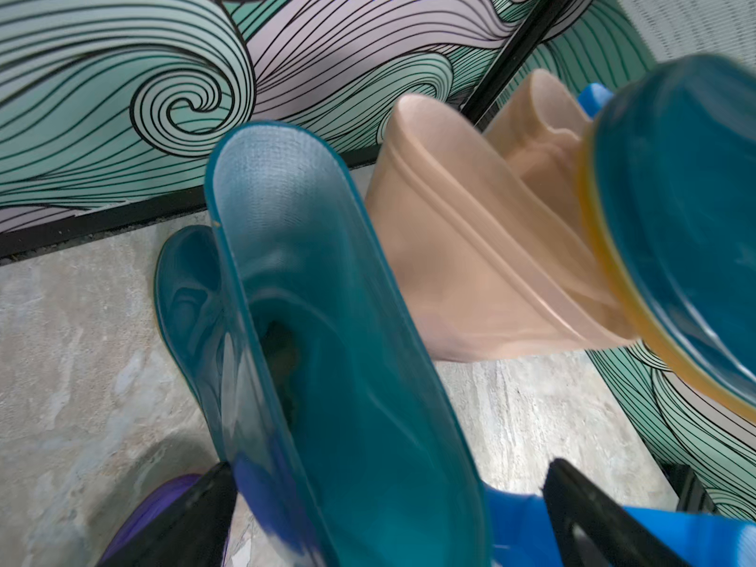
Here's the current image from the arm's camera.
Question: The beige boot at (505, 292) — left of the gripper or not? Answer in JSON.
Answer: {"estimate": false}

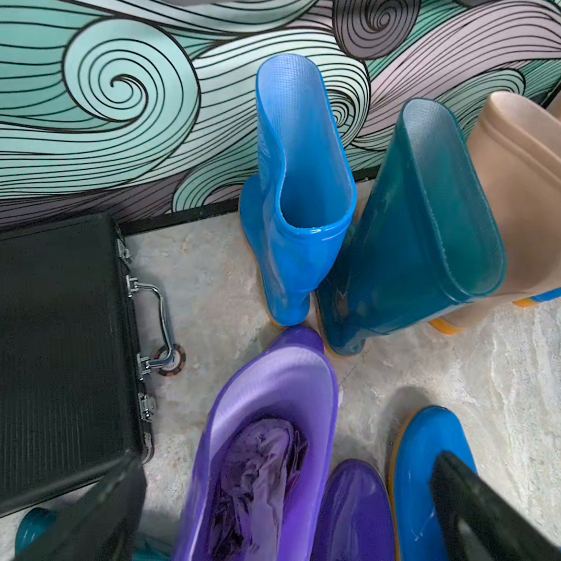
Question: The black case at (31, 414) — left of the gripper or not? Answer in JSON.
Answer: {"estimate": true}

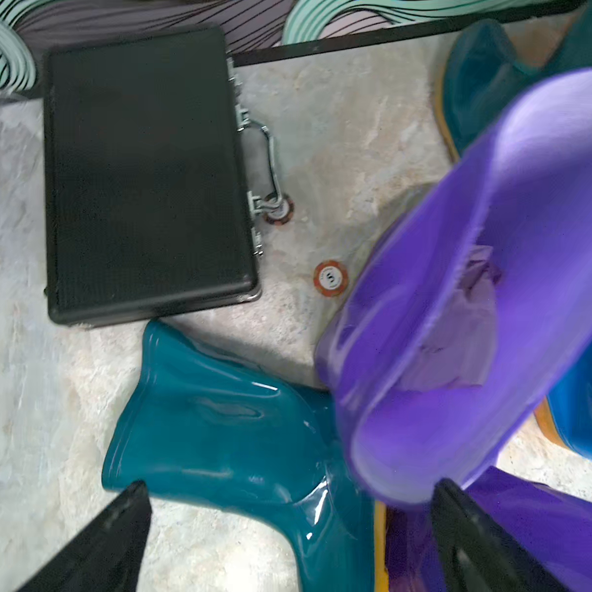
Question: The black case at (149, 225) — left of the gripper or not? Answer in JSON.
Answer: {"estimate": true}

